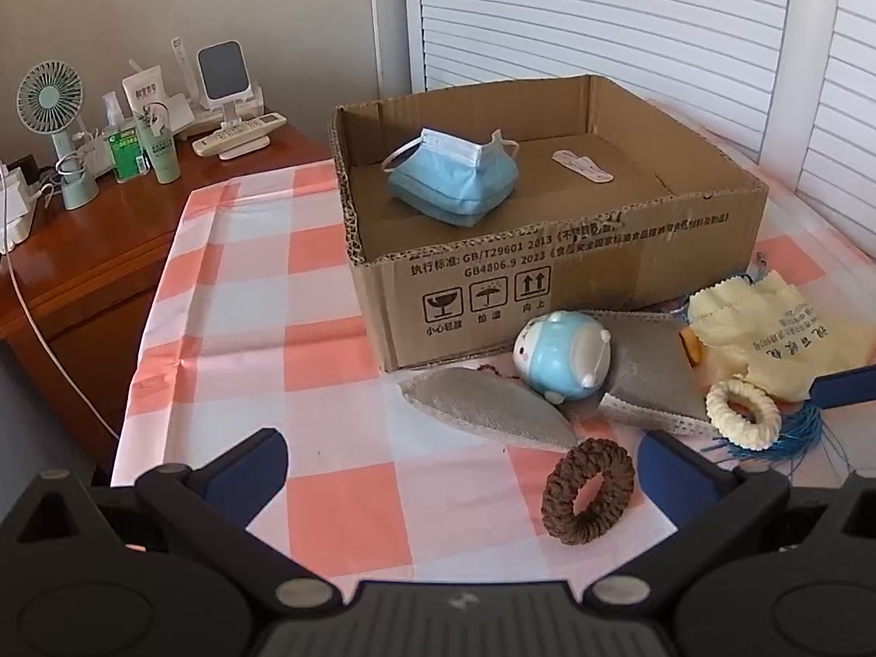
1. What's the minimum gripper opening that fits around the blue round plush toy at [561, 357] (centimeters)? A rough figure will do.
My estimate is 5 centimeters.
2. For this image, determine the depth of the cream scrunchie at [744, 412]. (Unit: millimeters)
Its depth is about 252 millimeters.
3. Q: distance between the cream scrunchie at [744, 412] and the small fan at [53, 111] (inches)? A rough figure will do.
My estimate is 32 inches.
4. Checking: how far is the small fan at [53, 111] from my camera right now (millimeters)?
Estimated at 528 millimeters.
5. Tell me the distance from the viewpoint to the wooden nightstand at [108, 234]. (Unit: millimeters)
533 millimeters.
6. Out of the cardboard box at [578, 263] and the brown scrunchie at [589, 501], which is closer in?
It looks like the brown scrunchie is nearer.
